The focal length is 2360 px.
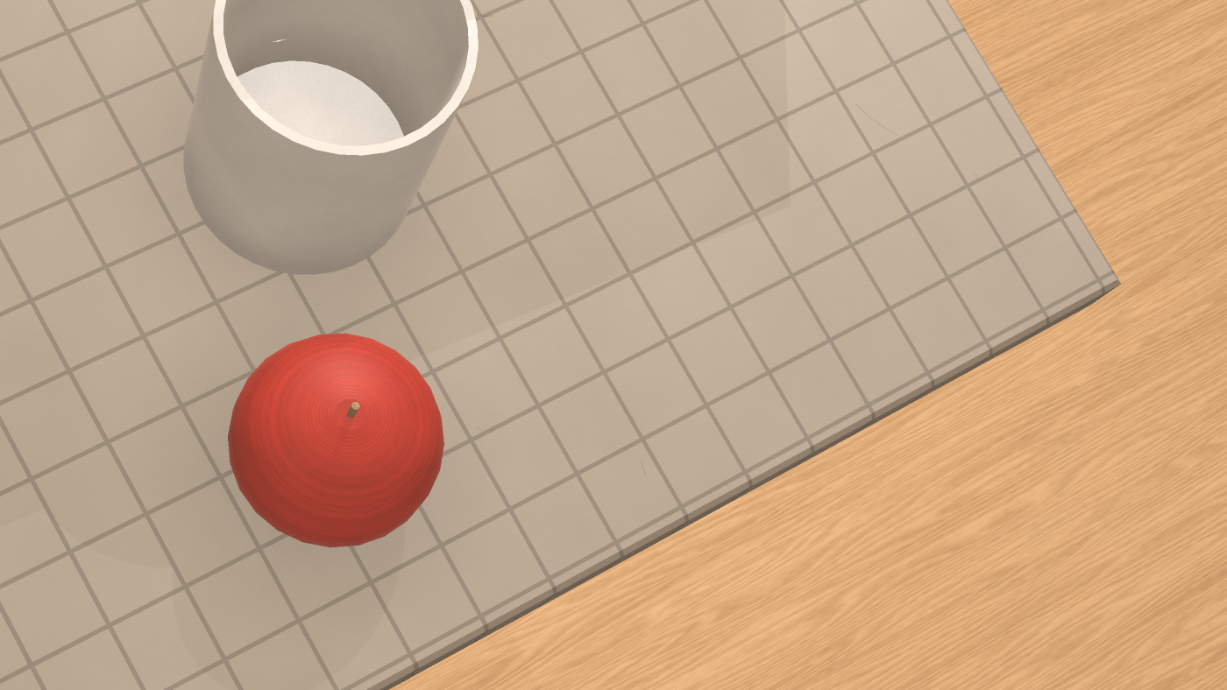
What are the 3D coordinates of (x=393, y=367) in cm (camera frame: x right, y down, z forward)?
(-7.0, 0.7, 74.5)

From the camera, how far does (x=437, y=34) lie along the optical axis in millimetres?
756

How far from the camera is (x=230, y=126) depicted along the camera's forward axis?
720mm

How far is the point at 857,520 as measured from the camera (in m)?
1.518

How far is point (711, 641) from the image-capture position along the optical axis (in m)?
1.470

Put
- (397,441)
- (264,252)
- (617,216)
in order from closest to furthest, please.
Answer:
(397,441) < (264,252) < (617,216)

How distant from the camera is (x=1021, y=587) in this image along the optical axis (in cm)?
153.3

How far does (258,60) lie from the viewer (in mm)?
814

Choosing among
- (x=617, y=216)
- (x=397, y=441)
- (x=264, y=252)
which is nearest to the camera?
(x=397, y=441)

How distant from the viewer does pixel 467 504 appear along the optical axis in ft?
2.614

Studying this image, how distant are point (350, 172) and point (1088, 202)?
39.49 inches

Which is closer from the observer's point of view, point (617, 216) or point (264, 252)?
point (264, 252)

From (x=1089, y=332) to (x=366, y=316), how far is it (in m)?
0.892

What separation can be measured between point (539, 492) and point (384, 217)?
0.109 metres

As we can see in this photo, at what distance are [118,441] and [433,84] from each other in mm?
156

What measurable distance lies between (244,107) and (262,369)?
0.091m

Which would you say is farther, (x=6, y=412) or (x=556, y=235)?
(x=556, y=235)

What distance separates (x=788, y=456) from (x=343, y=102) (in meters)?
0.199

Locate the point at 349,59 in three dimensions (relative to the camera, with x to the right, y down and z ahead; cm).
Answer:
(-9.2, -9.9, 81.7)

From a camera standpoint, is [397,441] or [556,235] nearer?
[397,441]

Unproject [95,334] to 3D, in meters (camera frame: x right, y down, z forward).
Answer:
(-0.172, -0.003, 0.782)

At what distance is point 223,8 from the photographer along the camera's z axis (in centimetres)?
70.5

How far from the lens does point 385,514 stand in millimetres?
740
